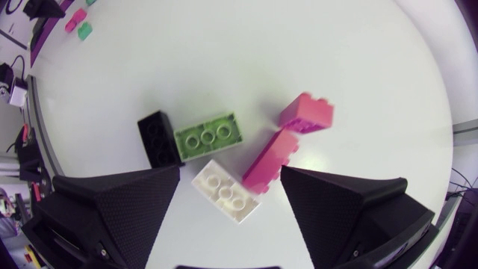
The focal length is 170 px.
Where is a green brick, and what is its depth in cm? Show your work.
Position in the image: (219, 129)
Endpoints: (177, 147), (238, 127)
Span in the image = sqrt((238 - 177)^2 + (147 - 127)^2) = 64 px
Actual span ≈ 6.1 cm
Depth = focal length * actual span / span in the image = 170 * 6.1 / 64 = 16.2 cm
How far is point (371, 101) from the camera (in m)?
0.180
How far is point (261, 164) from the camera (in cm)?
14.5
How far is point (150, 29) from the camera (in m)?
0.209
